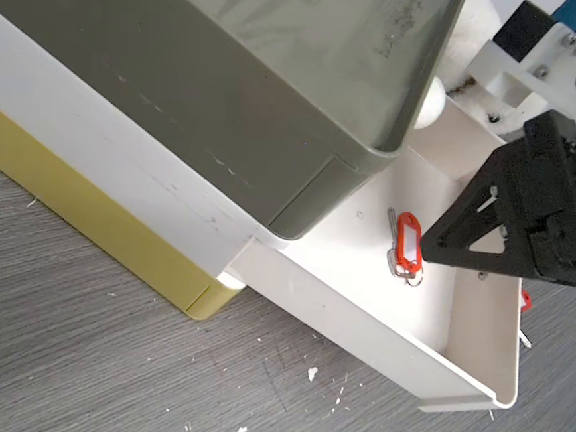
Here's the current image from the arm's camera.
Of pixel (x=383, y=150) and pixel (x=342, y=249), the one nearer the lens is pixel (x=383, y=150).
The range from the camera to pixel (x=24, y=45) is 19 cm.
In this image, the depth of pixel (x=254, y=117) is roughly 17 cm.
Looking at pixel (x=65, y=211) and pixel (x=4, y=373), what sits nearer the lens is pixel (x=4, y=373).
